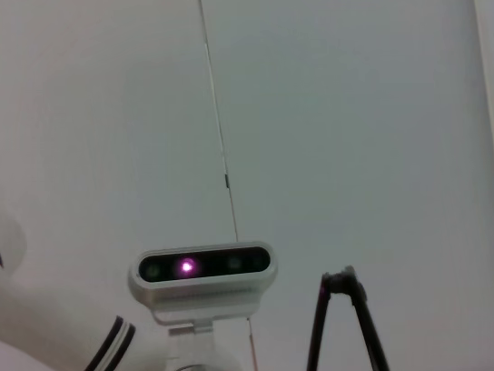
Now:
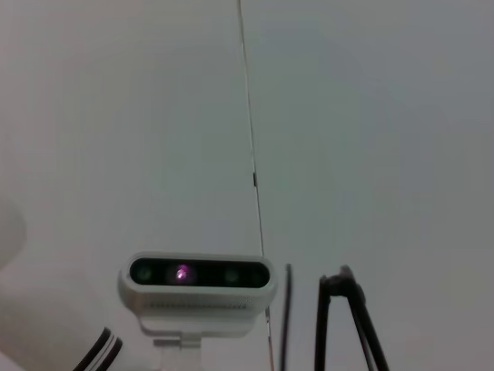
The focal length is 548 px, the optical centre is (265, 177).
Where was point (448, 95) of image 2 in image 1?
[402, 91]
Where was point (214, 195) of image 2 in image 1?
[189, 198]
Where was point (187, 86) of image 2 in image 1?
[157, 95]
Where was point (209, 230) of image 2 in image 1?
[186, 231]
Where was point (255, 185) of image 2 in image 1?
[228, 187]
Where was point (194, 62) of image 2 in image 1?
[162, 72]
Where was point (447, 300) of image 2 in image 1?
[412, 282]
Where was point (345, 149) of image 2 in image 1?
[310, 147]
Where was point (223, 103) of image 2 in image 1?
[193, 109]
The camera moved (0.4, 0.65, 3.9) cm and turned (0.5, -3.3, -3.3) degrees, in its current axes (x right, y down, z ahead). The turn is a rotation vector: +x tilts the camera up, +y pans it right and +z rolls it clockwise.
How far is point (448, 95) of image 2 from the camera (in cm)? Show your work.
Same point in image 1: (402, 91)
Lens distortion: small
Without the rotation = (402, 91) rotated by (-0.5, 3.3, 3.3) degrees = (441, 104)
Parallax in y = 104 − 95 = 9 px, too small to triangulate
Depth by eye ≈ 73.6 cm
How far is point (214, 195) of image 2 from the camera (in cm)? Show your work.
Same point in image 1: (189, 198)
Lens distortion: small
Without the rotation = (189, 198) rotated by (-0.5, 3.3, 3.3) degrees = (220, 199)
Parallax in x = 220 − 214 = 6 px, too small to triangulate
Depth by eye ≈ 71.3 cm
